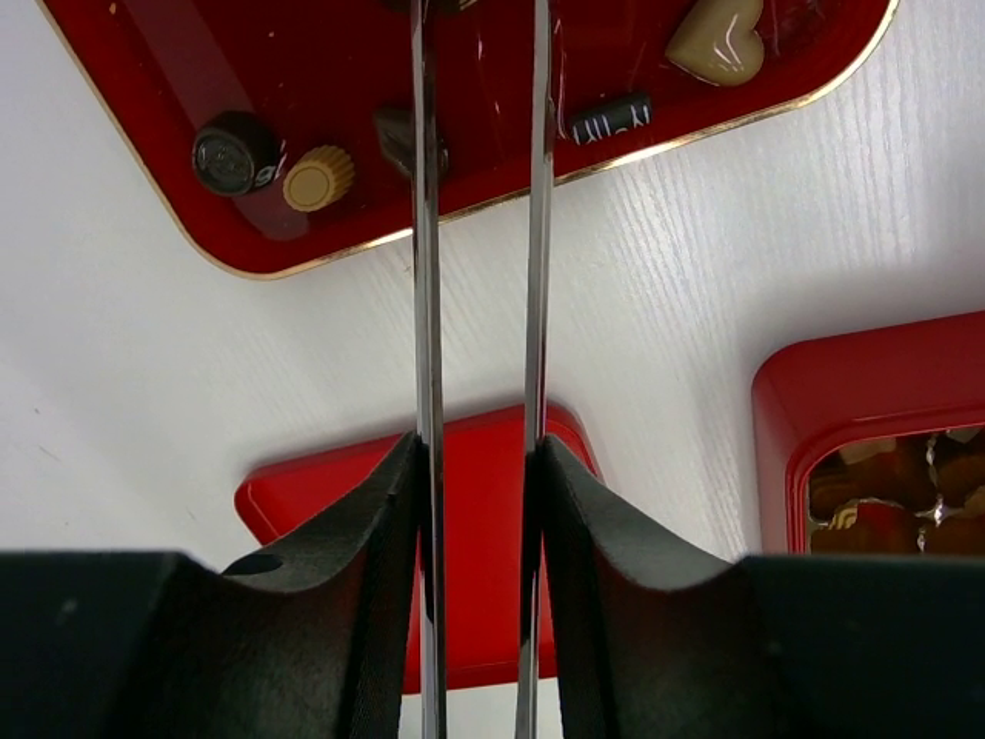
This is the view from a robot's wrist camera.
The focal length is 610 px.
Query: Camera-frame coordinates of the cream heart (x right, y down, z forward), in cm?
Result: (6.5, -9.6, 17.6)
